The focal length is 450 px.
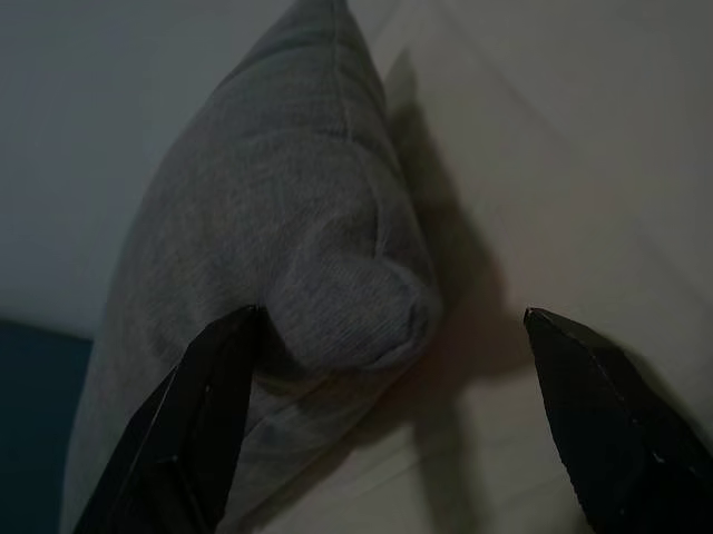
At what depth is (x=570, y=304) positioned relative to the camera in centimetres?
11.7

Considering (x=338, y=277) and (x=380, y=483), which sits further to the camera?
(x=380, y=483)

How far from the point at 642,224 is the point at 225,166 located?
0.113 metres

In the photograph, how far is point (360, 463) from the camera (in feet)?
0.539

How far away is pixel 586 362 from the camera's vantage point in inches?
3.39

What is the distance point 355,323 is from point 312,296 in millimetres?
11

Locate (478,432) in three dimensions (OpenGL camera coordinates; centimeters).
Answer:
(3.4, -4.8, -12.7)

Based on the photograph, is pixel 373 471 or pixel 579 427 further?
pixel 373 471

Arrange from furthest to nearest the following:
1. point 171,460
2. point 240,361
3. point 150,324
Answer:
point 150,324 > point 240,361 > point 171,460

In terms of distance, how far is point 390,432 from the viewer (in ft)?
0.515

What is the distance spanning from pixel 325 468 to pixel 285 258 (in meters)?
0.110

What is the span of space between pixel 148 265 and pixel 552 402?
115 mm

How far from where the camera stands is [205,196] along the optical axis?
0.428 ft

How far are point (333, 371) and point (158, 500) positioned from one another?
0.143 ft

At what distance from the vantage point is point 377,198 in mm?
113

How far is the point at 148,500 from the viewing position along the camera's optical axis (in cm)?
6.7

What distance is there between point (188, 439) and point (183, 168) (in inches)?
3.91

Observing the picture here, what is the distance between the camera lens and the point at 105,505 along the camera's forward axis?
0.062 meters

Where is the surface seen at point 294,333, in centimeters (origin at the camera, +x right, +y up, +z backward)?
(-1.4, -1.6, -10.0)

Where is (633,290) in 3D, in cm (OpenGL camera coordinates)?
(6.6, -0.7, -10.8)

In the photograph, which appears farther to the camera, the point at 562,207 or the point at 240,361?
the point at 562,207

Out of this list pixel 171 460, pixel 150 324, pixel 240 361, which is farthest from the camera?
pixel 150 324

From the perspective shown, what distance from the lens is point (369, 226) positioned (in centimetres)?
10.6
